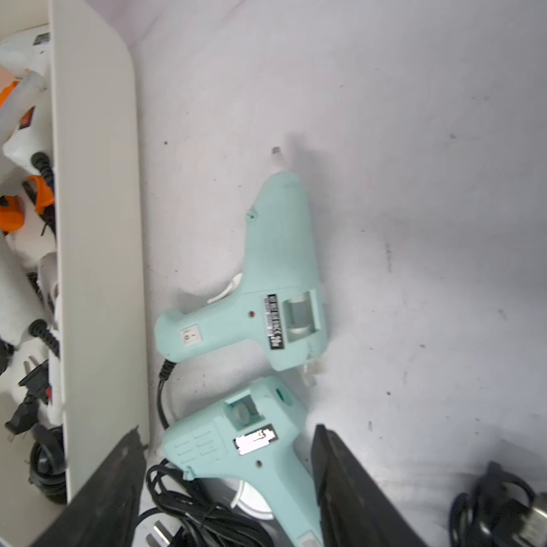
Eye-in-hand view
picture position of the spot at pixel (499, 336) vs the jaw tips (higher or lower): higher
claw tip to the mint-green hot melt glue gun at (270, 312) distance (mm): 78
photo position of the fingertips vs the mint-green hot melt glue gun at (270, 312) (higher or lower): lower
